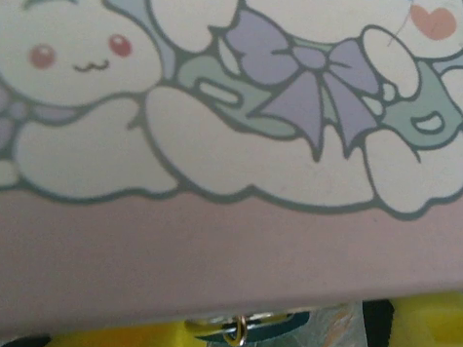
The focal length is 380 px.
Question: From where the fingers are now, what move reaches the white rabbit at (65, 52)? Give all three directions. Use inches. Answer in a sentence.
Answer: The move that takes the tool tip to the white rabbit at (65, 52), in its own frame, is 0.8 inches left, 2.5 inches up and 1.3 inches back.

